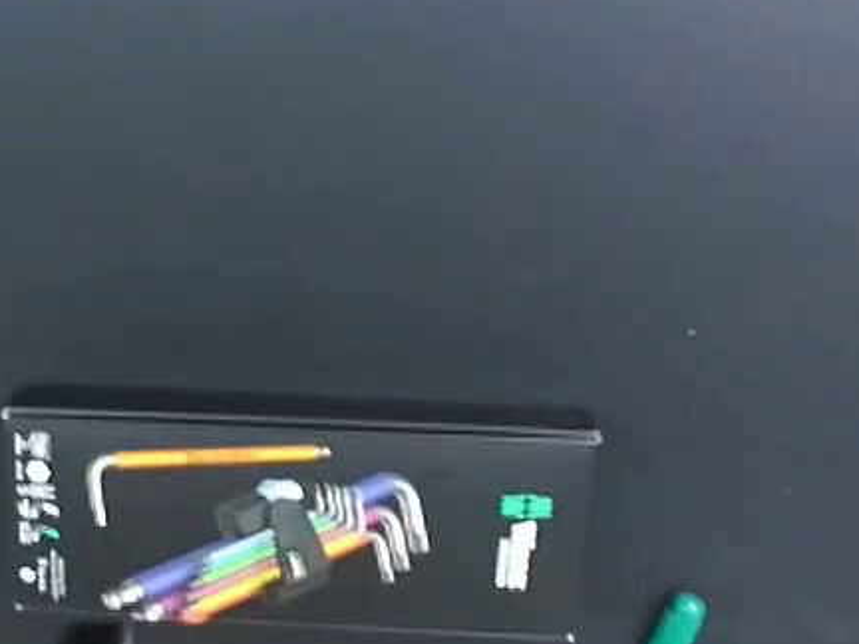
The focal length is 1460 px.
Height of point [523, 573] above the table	1.3in.
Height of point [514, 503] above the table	1.3in.
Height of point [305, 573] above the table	1.3in.
